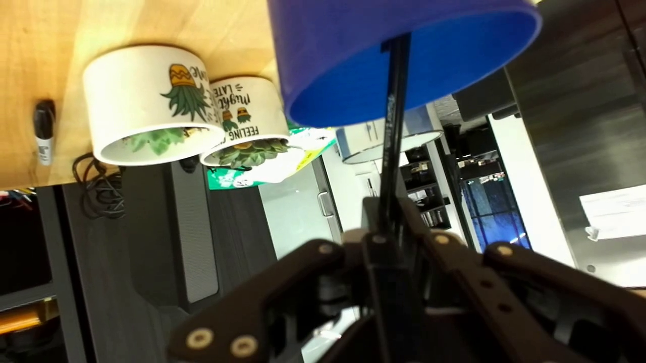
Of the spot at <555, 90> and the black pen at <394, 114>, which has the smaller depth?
black pen at <394, 114>

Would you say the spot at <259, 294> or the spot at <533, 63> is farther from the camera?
spot at <533, 63>

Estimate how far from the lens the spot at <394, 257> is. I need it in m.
0.113

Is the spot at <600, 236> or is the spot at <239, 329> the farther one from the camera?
spot at <600, 236>

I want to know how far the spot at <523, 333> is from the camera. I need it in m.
0.077

